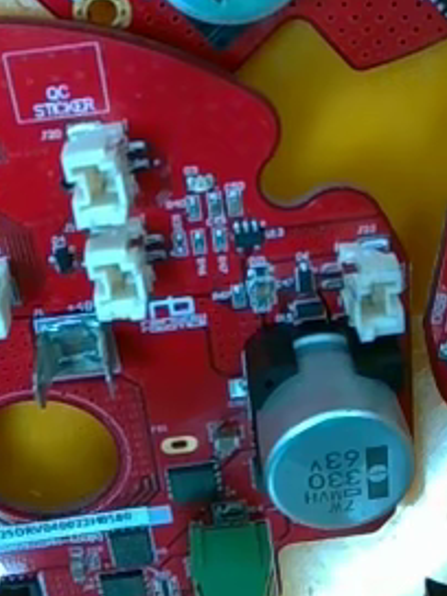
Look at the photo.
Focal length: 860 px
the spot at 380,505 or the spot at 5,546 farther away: spot at 5,546
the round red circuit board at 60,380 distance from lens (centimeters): 10.4
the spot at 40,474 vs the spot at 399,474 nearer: spot at 399,474
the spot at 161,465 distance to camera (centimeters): 11.2
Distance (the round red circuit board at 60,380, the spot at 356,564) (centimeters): 5.4
